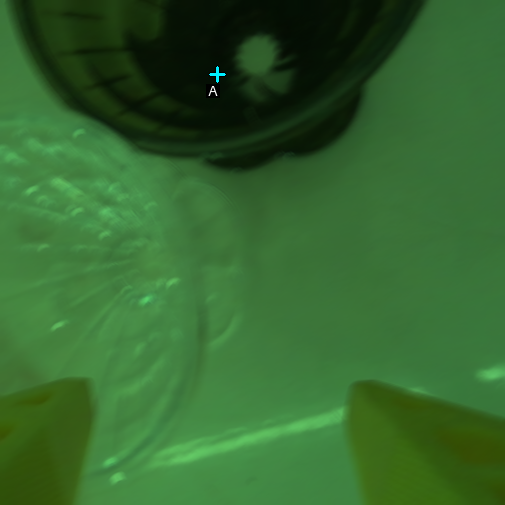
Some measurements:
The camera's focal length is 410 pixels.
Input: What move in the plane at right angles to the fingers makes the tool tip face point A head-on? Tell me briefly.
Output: 1 mm to the left and 62 mm up, roughly.
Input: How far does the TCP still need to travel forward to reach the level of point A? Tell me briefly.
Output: Around 104 mm forward.
